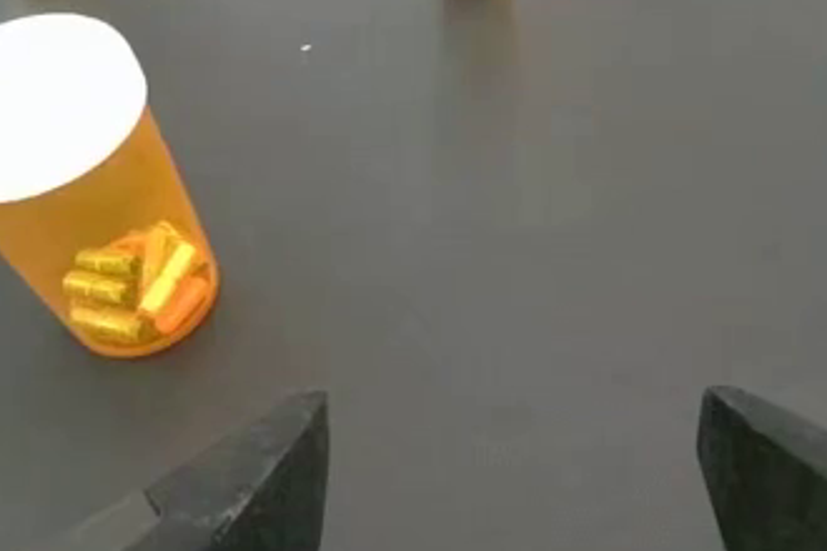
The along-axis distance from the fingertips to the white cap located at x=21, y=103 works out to 56 mm.
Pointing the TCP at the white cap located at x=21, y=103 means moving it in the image up.
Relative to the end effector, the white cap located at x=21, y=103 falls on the left.
